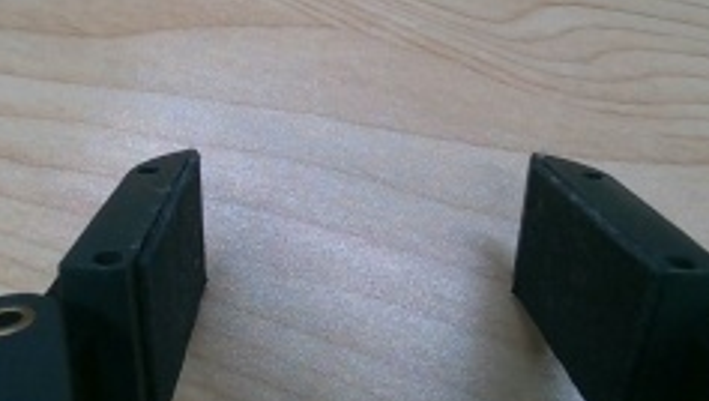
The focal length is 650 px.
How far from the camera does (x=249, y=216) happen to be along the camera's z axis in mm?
113

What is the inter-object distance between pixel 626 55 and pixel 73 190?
0.112 metres

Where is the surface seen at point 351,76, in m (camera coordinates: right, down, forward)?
(-0.001, -0.025, 0.129)

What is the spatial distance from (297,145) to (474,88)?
3.7 centimetres

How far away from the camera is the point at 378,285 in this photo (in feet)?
0.357

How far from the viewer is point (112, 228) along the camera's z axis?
0.235ft

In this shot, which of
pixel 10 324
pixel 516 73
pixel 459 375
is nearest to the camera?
pixel 10 324

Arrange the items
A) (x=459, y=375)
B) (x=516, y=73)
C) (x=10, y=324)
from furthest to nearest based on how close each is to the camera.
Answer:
(x=516, y=73)
(x=459, y=375)
(x=10, y=324)

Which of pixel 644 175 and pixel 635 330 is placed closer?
pixel 635 330

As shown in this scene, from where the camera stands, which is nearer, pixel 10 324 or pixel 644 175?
pixel 10 324

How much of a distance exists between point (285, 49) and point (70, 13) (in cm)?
4.7

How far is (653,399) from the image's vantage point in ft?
0.241

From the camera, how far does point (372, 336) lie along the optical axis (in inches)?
4.13

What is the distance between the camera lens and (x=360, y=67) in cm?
13.0

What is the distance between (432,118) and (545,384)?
51 millimetres

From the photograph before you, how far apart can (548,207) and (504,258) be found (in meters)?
0.026

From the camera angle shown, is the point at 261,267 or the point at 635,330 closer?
the point at 635,330

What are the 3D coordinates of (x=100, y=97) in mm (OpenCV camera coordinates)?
(-50, -20, 123)

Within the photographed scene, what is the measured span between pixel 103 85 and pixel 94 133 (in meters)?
0.011

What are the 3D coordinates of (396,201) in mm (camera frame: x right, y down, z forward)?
(7, 0, 117)

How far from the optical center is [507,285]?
0.110 metres

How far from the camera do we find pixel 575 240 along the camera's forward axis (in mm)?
82

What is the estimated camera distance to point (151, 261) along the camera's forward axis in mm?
69
